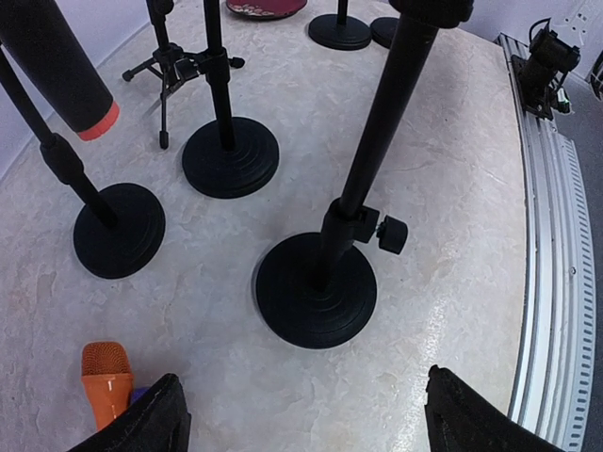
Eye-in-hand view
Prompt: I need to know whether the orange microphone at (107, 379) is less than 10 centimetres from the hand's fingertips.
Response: Nope.

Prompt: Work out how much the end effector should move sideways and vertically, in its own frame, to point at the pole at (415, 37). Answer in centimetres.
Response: Right by 3.1 centimetres, up by 10.0 centimetres.

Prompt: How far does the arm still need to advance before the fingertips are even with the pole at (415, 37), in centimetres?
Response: 3.4 centimetres.

